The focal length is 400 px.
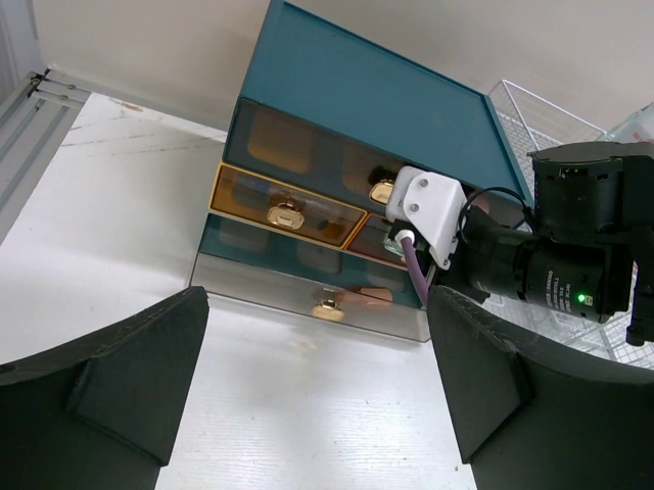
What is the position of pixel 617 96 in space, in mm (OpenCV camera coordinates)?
(479, -257, 658)

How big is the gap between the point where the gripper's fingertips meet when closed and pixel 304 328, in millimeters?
358

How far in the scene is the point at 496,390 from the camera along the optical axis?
0.087m

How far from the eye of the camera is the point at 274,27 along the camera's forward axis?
42.6 centimetres

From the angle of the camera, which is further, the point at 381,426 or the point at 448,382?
the point at 381,426

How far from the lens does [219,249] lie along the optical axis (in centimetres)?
50.9

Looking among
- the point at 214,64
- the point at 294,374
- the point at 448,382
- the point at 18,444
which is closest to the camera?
the point at 18,444

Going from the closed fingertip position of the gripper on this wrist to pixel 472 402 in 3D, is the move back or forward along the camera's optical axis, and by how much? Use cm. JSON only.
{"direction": "back", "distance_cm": 4.8}

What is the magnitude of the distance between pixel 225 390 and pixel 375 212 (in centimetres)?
24.6

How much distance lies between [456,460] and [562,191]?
1.191ft

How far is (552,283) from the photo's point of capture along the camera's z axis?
0.274m

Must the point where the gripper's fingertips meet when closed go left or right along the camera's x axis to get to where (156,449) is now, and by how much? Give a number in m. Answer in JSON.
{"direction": "left", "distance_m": 0.041}

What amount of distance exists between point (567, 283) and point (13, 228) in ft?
1.726

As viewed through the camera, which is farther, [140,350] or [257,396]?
[257,396]

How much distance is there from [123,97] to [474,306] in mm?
663

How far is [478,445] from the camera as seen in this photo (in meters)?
0.097

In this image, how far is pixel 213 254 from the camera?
1.649ft

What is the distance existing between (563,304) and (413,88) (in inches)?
12.64

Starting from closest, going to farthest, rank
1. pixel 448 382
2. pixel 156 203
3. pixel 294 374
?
pixel 448 382 → pixel 294 374 → pixel 156 203

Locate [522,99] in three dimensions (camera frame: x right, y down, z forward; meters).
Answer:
(0.306, -0.240, 0.629)

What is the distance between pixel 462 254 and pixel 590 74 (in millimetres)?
508

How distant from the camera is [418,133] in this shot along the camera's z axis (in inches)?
16.55

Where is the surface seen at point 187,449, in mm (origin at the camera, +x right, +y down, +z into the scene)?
(-133, 186, 370)

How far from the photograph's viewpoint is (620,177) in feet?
0.774

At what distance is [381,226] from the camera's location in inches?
17.74

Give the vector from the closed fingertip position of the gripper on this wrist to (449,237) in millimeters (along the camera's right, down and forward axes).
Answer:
(98, -27, 161)

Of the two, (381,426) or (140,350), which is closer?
(140,350)
